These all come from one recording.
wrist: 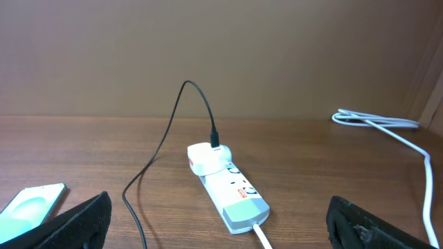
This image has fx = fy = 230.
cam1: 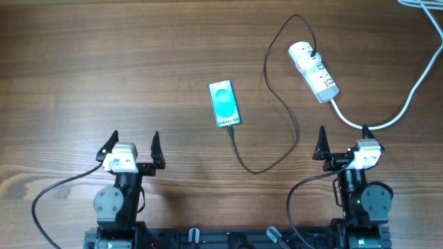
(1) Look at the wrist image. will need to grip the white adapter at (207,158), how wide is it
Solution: around 2.5 in
